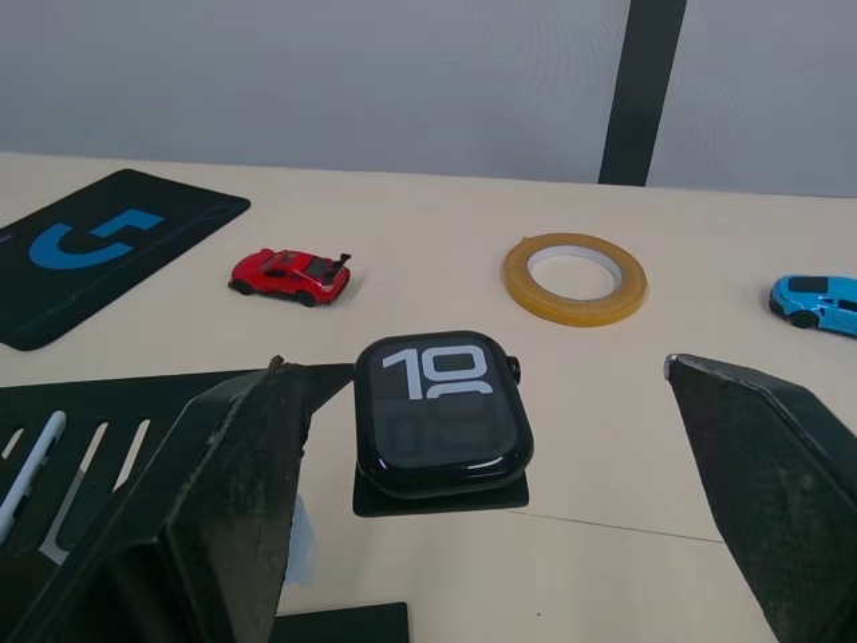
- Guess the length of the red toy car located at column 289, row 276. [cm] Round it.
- 10 cm
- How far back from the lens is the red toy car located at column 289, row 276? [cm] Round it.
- 43 cm
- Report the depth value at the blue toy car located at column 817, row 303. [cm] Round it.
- 38 cm
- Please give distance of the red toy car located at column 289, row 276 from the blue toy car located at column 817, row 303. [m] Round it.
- 0.40 m
